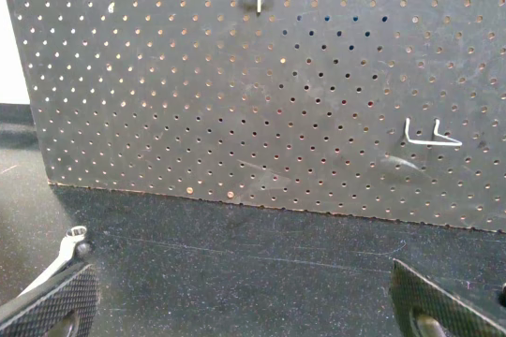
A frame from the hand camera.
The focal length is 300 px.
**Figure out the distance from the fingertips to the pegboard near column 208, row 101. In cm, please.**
About 26.6 centimeters.

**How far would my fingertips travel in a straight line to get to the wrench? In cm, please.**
About 28.8 centimeters.

